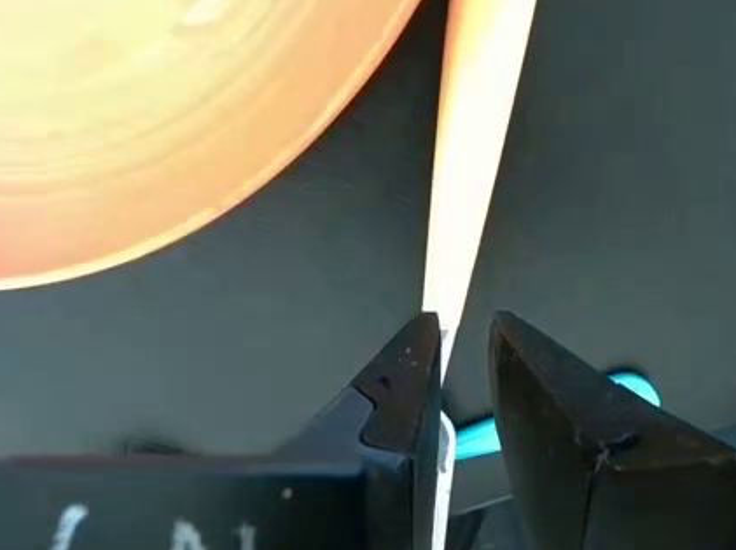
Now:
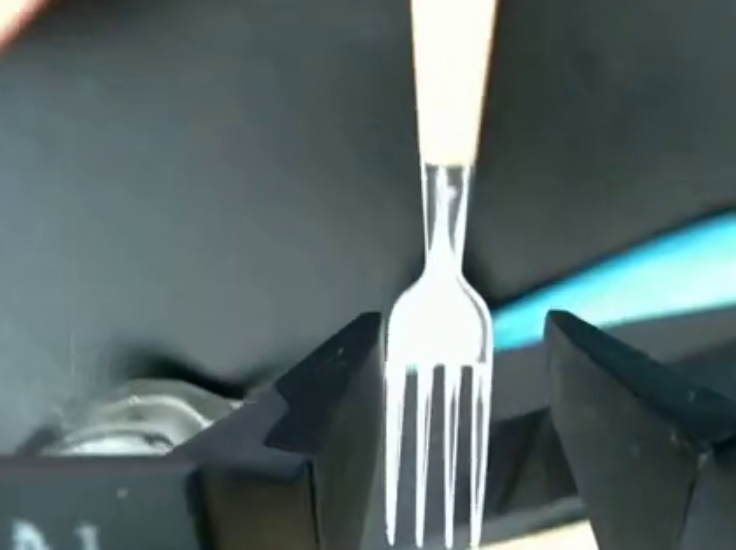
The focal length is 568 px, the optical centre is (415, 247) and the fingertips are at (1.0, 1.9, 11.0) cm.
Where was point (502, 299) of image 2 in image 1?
[464, 422]
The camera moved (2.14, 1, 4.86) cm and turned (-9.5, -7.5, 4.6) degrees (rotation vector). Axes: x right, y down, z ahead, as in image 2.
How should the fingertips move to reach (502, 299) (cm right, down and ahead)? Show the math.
In image 1: (464, 422)
Lens distortion: small
Without the rotation = (464, 422) rotated by (9.5, 7.5, -4.6) degrees = (547, 318)
Shift in x = 547 − 502 = 45 px
Pixels from centre = 547 − 415 = 132 px
Depth = (focal length × move right − pixels from centre × move ahead) / shift = (568 × 2.14 − 132 × 4.86) / 45 = (1215.52 − 641.52) / 45 = 574 / 45 = 12.8 cm
Right of the camera = (x − centre x) × depth / focal length = (502 − 415) × 12.8 / 568 = 2.0 cm
Down from the camera = (y − centre y) × depth / focal length = (299 − 247) × 12.8 / 568 = 1.2 cm
Offset = (right, down, depth) − fingertips = (2.0, 1.2, 12.8) − (1.0, 1.9, 11.0) = (1.0, -0.7, 1.8) cm
Between the fingers? no
